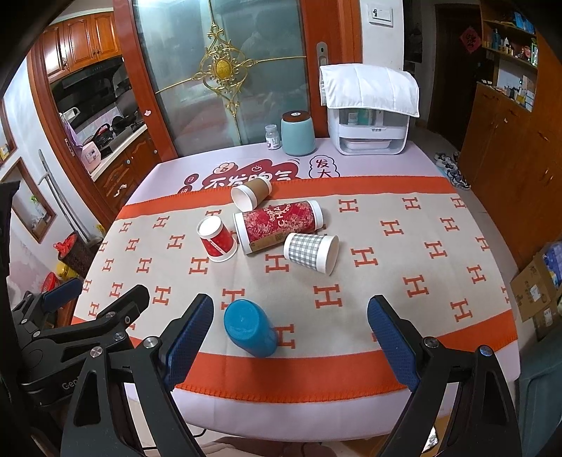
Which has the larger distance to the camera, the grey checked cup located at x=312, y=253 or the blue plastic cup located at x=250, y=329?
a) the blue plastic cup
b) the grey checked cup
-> b
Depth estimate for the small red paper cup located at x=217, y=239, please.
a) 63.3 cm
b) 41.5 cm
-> b
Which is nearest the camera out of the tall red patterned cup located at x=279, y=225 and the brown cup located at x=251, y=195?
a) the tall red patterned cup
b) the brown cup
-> a
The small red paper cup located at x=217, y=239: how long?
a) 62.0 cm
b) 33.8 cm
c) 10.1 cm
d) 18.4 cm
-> c
